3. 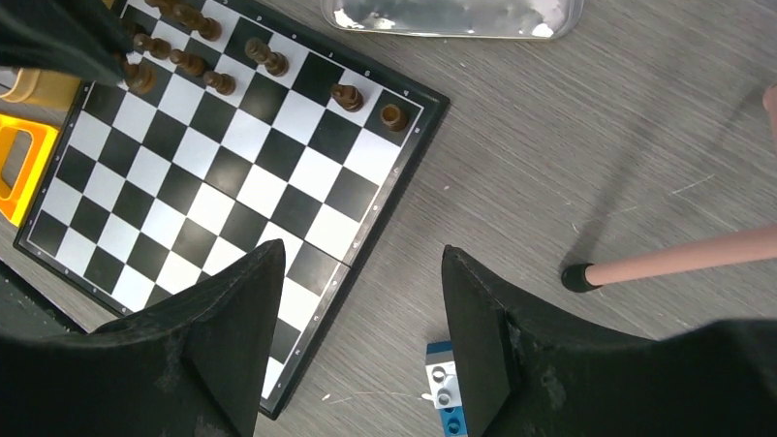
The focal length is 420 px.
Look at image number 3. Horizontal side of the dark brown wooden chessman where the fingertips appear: right
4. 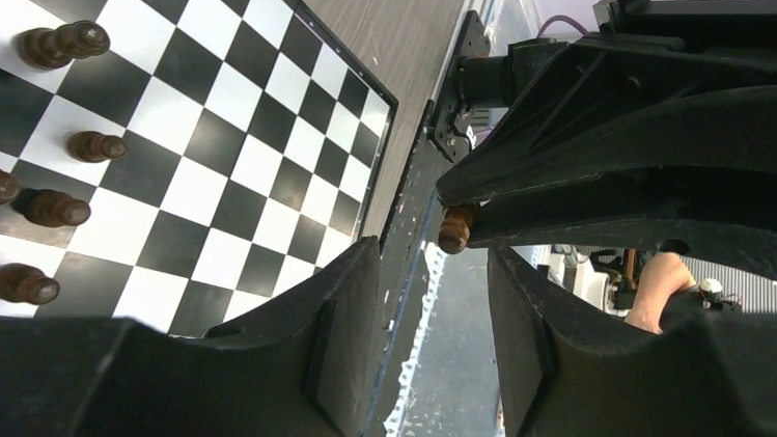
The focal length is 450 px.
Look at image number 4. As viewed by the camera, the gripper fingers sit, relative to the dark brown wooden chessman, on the right.
